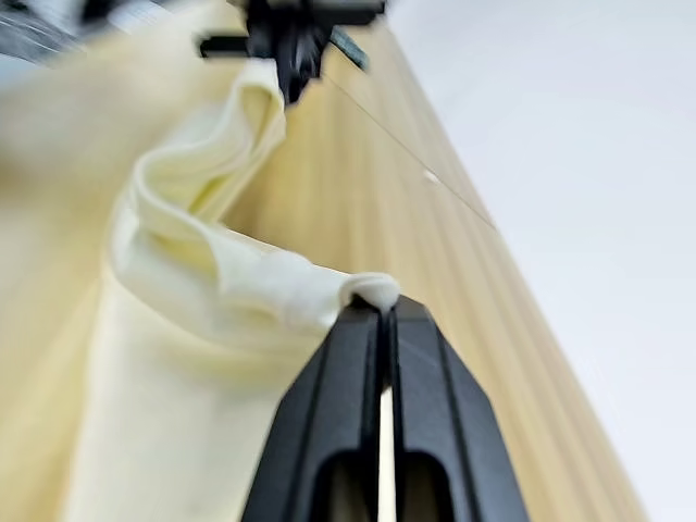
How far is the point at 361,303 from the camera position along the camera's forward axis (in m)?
0.089

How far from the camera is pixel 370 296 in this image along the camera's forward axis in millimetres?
87

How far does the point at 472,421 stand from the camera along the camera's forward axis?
0.196ft

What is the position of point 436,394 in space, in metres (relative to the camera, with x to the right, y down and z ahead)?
(0.015, 0.021, 0.062)

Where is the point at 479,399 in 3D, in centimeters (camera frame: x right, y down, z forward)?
(2.3, 2.2, 6.2)

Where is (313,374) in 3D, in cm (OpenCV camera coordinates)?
(-0.9, 1.9, 6.6)

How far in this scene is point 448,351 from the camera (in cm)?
6.9

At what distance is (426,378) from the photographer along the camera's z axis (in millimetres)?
64

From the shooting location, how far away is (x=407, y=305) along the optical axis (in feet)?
0.276

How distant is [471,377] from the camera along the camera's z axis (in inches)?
2.55

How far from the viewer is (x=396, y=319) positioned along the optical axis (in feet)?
0.257

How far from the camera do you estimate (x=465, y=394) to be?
63 millimetres
